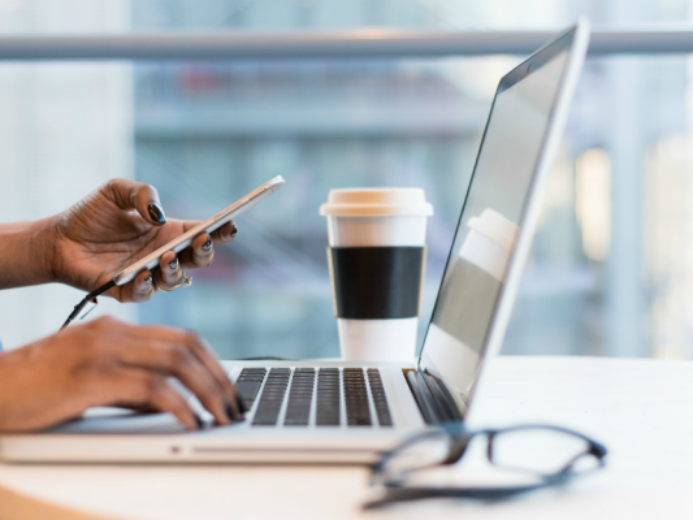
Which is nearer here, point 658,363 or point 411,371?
point 411,371

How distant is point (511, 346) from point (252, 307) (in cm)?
83

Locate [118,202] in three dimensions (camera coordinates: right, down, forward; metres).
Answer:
(-0.25, -0.06, 0.78)

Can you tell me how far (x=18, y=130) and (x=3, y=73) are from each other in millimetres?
181

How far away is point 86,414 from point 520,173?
0.97 feet

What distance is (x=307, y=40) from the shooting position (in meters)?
0.89

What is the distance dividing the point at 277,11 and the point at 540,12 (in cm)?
81

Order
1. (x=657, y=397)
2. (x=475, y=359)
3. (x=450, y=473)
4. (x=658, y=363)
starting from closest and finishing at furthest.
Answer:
(x=450, y=473) < (x=475, y=359) < (x=657, y=397) < (x=658, y=363)

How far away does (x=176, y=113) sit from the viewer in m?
2.23

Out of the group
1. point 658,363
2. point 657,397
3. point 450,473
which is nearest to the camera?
point 450,473

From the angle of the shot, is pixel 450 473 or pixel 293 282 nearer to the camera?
pixel 450 473

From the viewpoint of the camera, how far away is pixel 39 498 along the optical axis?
1.04 ft

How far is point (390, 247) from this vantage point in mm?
741

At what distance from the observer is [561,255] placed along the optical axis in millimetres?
2169

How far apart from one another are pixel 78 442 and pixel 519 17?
2.13m

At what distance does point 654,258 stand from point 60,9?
1961 mm

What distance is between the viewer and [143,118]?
88.9 inches

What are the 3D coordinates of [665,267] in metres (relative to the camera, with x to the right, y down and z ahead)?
(0.95, 0.02, 2.07)

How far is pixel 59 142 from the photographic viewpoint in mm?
2170

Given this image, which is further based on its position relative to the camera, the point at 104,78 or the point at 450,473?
the point at 104,78

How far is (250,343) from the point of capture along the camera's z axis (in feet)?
7.45

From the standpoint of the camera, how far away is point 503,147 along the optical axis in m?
0.53

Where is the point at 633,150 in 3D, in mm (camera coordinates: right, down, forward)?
(862, -329, 2088)
